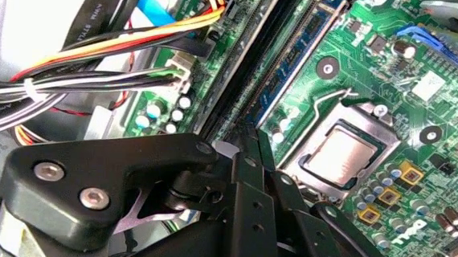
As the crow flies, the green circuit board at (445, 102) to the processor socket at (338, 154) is 2.4 inches.
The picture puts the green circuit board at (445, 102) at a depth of 6.7 inches.
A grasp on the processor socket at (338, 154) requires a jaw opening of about 2.2 inches.
